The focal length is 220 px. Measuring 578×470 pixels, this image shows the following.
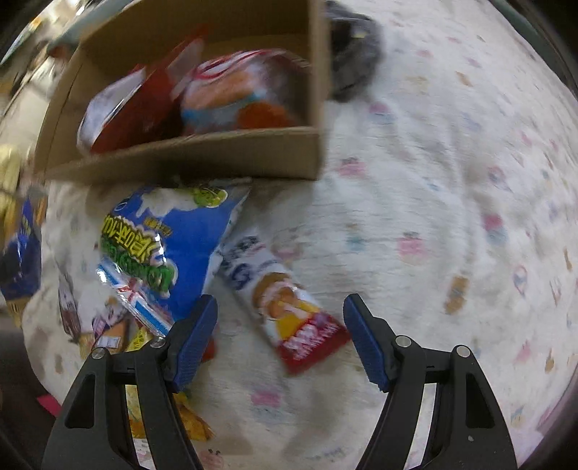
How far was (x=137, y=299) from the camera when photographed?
0.11m

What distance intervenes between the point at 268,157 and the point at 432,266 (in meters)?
0.12

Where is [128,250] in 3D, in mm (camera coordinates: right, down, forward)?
(-88, 5, 108)

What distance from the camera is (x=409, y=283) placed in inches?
4.80

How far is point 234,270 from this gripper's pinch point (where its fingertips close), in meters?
0.04

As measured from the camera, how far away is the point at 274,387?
0.395ft

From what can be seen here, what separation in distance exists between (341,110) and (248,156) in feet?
0.40

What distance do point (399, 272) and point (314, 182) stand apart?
0.09 m

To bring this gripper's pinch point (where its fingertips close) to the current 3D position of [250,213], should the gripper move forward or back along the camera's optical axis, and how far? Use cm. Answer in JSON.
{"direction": "forward", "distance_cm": 2.6}

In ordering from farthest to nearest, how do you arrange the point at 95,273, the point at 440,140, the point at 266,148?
the point at 95,273
the point at 440,140
the point at 266,148

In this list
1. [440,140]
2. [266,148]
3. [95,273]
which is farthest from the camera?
[95,273]

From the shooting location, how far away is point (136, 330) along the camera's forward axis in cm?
14.4

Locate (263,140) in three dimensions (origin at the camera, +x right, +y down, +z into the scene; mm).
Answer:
(-7, -39, 81)

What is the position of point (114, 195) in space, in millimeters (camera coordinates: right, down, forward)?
(-169, -47, 178)

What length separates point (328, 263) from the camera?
5.34 inches

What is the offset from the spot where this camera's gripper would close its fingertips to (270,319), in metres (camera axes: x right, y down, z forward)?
(-0.007, 0.009, -0.006)

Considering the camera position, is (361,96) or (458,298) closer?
(458,298)

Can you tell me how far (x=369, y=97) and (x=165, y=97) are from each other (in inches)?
6.76

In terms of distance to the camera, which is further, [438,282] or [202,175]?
[202,175]

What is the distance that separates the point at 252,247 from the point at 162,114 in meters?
0.11

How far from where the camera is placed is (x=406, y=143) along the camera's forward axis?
148 millimetres

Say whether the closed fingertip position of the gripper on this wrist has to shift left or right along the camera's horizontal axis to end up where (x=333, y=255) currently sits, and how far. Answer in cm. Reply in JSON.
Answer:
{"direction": "right", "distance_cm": 3.2}

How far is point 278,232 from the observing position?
0.15 metres

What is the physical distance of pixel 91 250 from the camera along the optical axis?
0.554 feet

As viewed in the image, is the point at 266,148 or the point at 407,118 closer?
the point at 266,148

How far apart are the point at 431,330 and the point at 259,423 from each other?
130 millimetres

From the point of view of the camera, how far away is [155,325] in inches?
4.08
